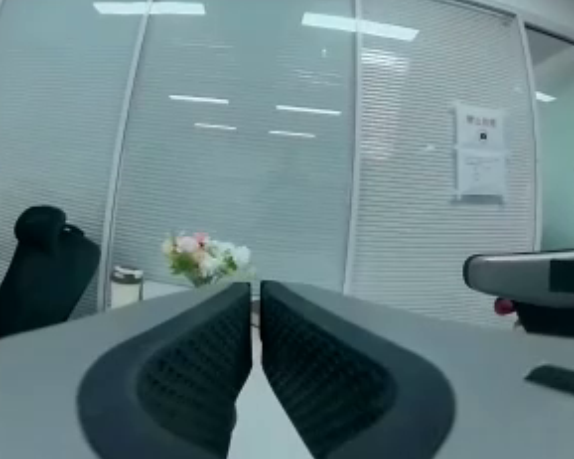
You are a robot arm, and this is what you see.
### how far is point (245,211) from point (227,14) in real life
Just about 0.99 meters.

### Checking: how far is point (424,48) from my camera right now?
Depth: 1.35 meters.

### distance point (193,34) and point (24,169)
I get 1.14 meters.

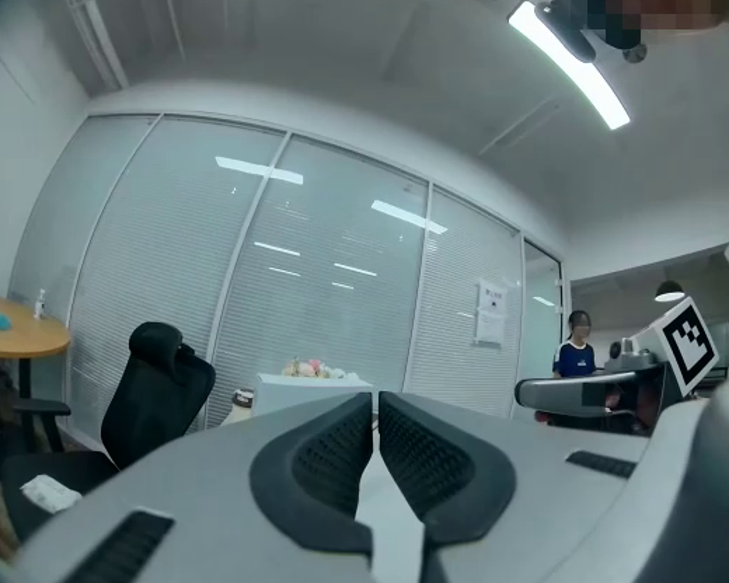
### how far is point (547,196) from point (209,125) in real life
Just about 3.75 meters.

### Checking: how far is point (296,121) from my camera right now?
Depth: 1.28 meters.

### distance point (393,323) and point (498,152)
I get 2.37 meters.

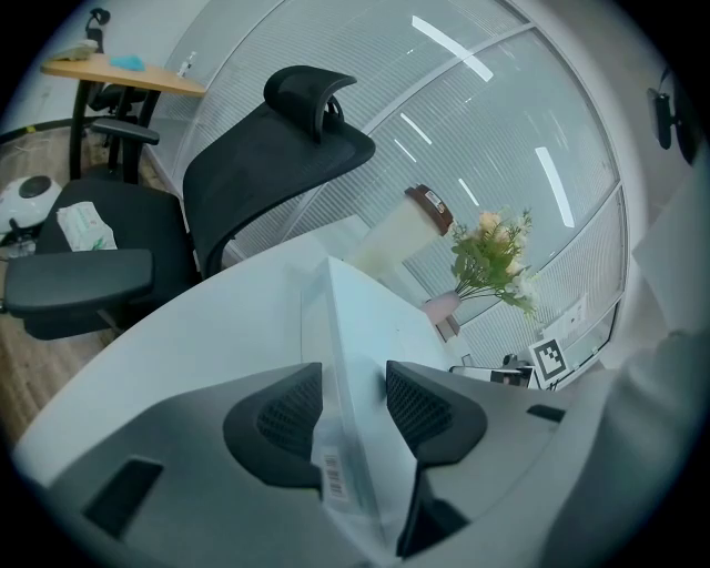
### how far is point (352,224) from point (292,210) in real life
Just about 0.40 meters.

### Checking: how far is point (503,234) from my camera right now?
Depth: 0.24 meters.

### distance point (250,276) and point (503,234)
I get 0.39 meters.

